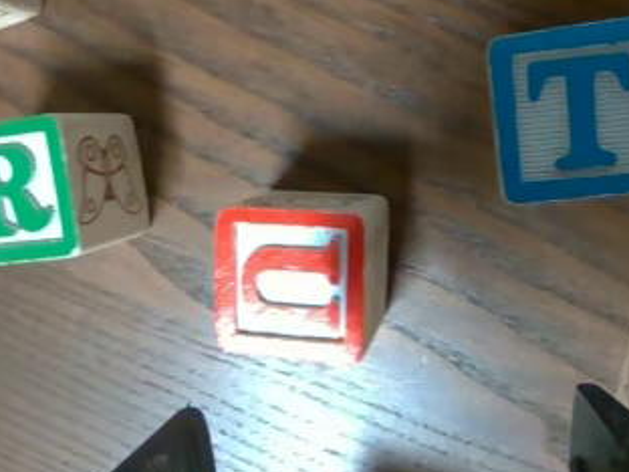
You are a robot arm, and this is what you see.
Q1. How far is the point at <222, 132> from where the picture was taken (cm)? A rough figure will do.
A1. Roughly 16 cm.

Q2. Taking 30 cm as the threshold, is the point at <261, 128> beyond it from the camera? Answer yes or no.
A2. No

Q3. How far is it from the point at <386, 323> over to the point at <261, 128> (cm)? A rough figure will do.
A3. It's about 6 cm.

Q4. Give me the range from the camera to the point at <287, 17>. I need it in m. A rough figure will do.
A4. 0.15 m, roughly.

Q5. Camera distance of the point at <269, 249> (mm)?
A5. Depth: 129 mm.

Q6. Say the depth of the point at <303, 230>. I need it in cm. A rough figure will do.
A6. Close to 13 cm.

